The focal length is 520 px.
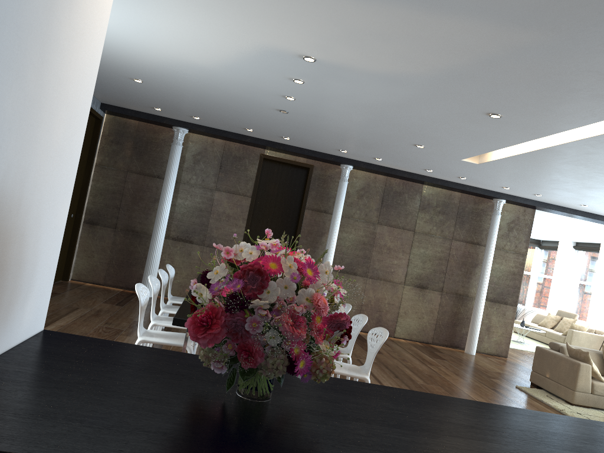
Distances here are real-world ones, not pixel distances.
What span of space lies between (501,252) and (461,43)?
7.13 m

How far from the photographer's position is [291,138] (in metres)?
8.37

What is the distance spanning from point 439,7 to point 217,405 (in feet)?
8.77

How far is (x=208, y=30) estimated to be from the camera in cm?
430

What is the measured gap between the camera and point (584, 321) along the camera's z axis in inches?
587

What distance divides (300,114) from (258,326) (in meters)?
5.38

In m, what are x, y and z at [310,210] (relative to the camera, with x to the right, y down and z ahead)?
(0.15, -0.28, 9.45)

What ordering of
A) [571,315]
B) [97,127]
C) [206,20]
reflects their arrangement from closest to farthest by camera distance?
[206,20], [97,127], [571,315]

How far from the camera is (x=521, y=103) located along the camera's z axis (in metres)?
4.54

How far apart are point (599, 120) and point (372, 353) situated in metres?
2.85

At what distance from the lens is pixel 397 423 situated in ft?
5.66

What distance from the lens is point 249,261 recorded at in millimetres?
1592

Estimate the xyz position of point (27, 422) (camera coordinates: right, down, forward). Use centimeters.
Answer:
(-63, 45, 119)

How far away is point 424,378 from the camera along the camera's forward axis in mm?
6775

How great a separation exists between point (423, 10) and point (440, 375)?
5.33 m

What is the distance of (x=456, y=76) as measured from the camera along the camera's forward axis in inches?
166

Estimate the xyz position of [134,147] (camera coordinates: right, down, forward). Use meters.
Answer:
(-2.88, -1.36, 9.02)

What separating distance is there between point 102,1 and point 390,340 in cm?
827

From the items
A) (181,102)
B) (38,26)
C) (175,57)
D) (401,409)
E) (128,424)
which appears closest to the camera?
(128,424)

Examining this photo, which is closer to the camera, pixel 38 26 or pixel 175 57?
pixel 38 26

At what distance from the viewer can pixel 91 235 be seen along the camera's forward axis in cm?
893

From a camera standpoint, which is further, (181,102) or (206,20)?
(181,102)

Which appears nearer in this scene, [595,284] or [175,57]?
[175,57]
